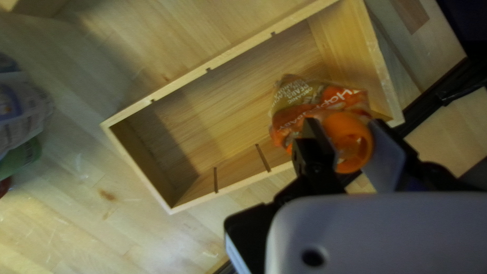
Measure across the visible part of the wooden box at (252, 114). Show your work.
Actual span ≈ 12.6 cm
Edges: (226, 49), (276, 172)
Span in pixels = √((276 − 226)² + (172 − 49)²) = 133 px
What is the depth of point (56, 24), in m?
0.282
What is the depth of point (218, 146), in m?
0.333
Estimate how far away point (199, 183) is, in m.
0.322
